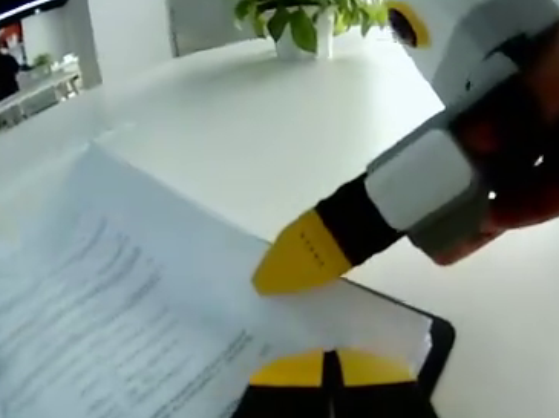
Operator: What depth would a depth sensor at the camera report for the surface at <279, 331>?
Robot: 13.2 cm
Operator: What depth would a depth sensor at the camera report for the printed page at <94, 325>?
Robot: 14.0 cm
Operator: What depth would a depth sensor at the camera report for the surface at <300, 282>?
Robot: 11.8 cm
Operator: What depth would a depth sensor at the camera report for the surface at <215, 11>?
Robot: 267.7 cm
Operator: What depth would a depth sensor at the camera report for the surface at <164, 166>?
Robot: 29.4 cm
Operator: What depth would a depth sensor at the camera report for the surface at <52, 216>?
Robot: 23.2 cm
